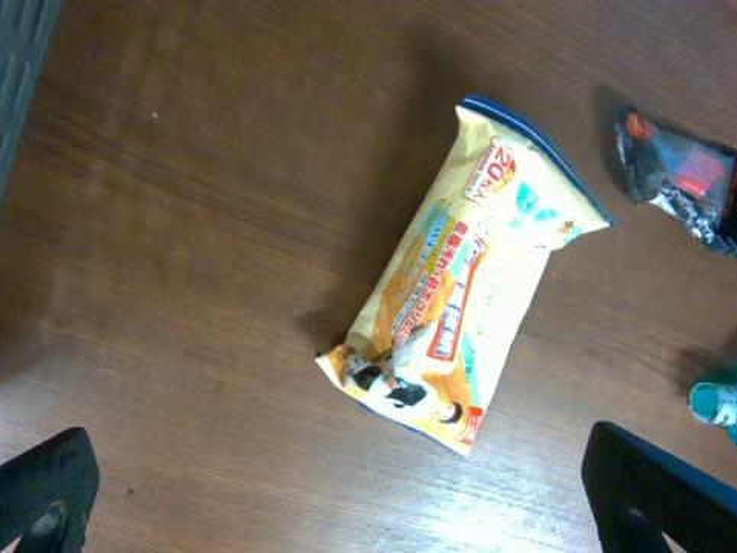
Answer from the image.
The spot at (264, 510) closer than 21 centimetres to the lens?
No.
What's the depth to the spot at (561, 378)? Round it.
About 39 centimetres from the camera.
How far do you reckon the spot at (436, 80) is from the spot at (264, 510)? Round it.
I'd say 32 centimetres.
